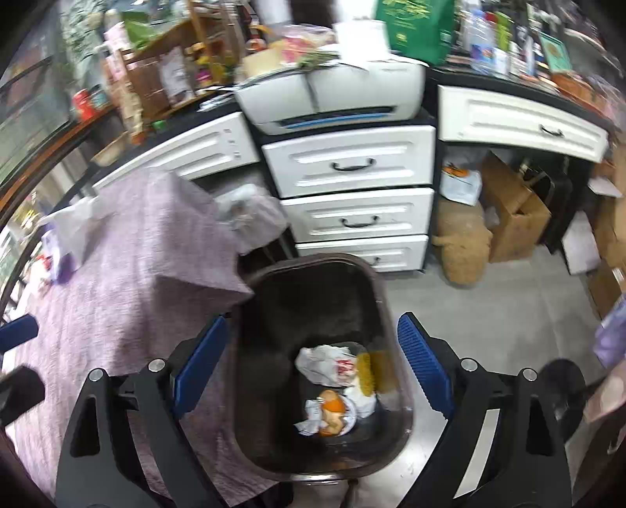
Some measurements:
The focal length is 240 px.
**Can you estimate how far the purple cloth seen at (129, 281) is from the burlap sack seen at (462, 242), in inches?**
That's roughly 33.9 in.

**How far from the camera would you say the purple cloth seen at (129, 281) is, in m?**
Roughly 0.165 m.

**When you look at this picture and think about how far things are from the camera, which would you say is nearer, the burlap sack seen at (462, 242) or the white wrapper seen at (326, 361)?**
The white wrapper, it seems.

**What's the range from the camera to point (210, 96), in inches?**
Approximately 24.7 in.

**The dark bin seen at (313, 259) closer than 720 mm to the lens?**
Yes.

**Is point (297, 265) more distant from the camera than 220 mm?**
Yes.

